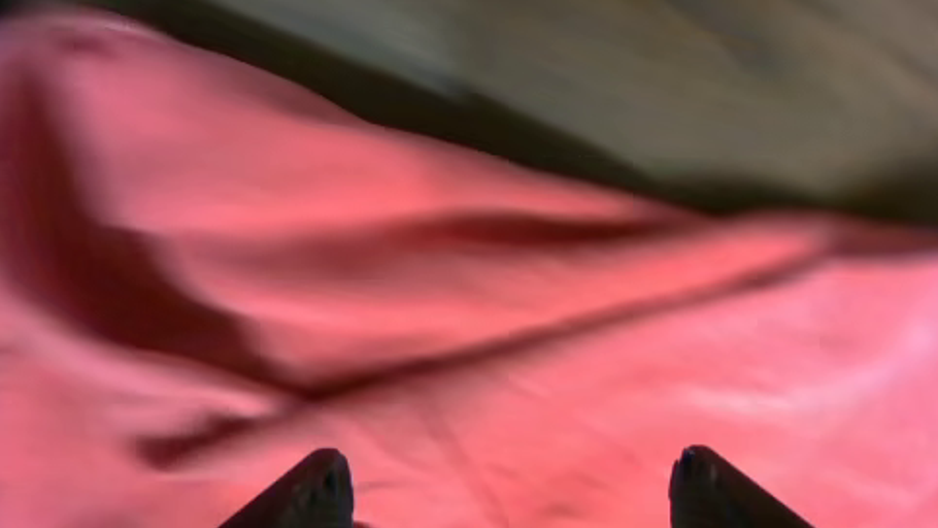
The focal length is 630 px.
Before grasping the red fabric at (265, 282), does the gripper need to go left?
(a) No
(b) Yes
b
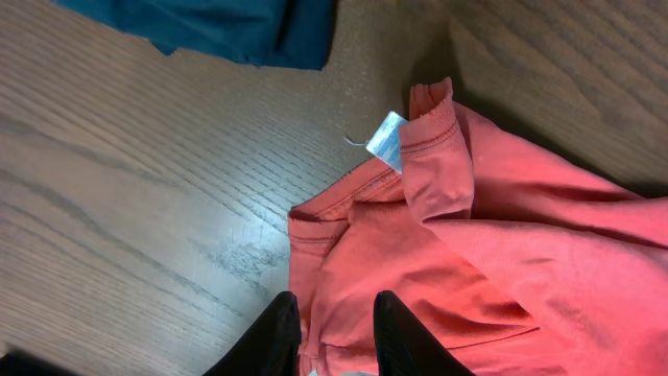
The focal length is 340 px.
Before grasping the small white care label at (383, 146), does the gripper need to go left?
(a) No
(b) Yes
a
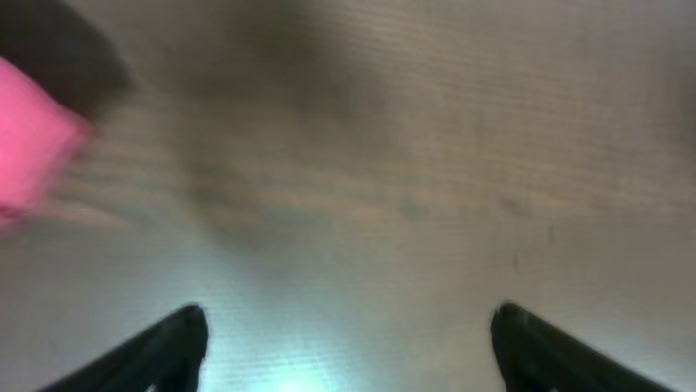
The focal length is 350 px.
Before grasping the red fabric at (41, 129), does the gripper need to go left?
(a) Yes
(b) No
a
